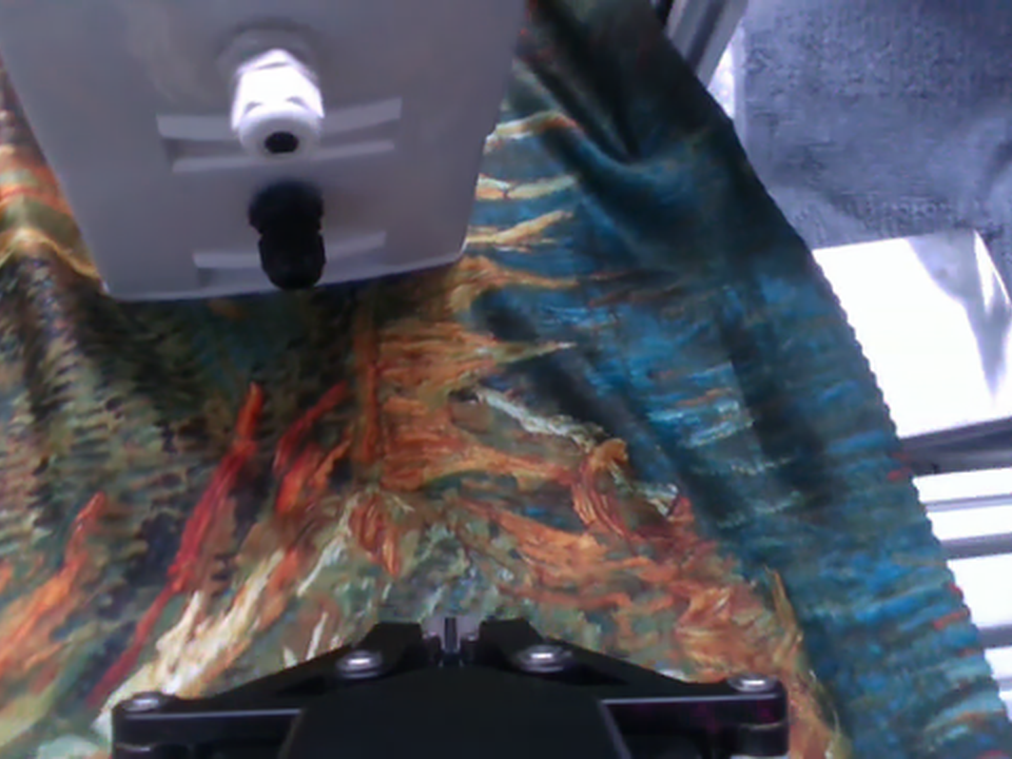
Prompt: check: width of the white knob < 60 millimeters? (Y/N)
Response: Y.

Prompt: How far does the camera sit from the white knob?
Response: 286 millimeters.

